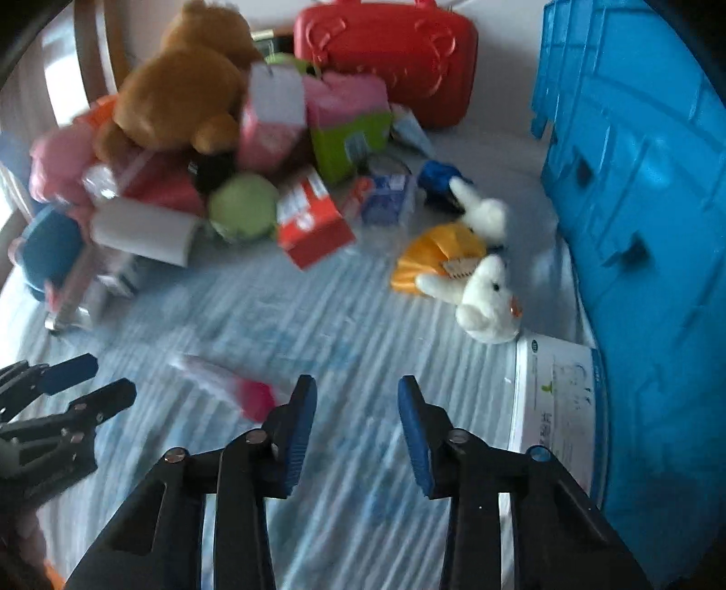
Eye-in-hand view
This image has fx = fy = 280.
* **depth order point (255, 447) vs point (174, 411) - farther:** point (174, 411)
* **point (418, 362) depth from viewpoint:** 6.5 inches
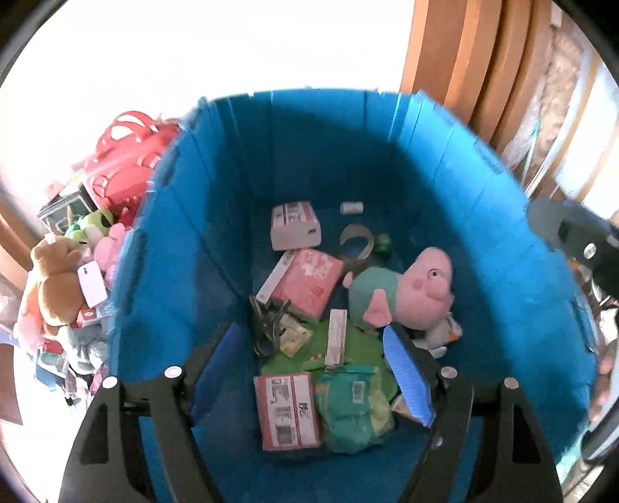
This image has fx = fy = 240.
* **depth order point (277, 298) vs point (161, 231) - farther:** point (277, 298)
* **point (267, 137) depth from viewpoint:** 14.2 inches
